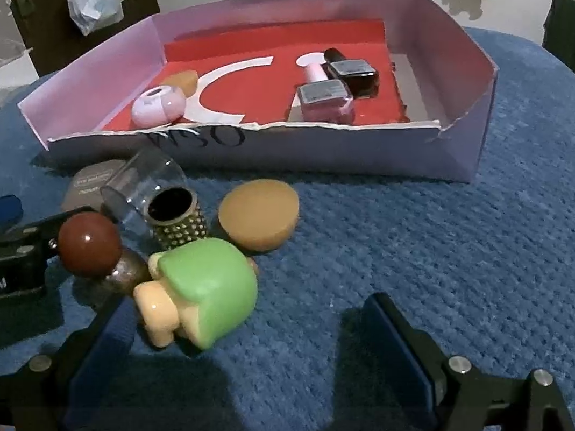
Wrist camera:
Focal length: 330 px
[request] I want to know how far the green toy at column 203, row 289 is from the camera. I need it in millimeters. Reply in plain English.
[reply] The green toy at column 203, row 289 sits about 110 millimetres away.
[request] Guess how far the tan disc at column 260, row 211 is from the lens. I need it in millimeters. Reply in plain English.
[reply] Depth: 148 millimetres.
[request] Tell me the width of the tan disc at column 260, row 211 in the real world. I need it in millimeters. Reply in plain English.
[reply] About 36 millimetres.
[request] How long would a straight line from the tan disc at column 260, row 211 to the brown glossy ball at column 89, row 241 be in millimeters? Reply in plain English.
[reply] Somewhere around 74 millimetres.
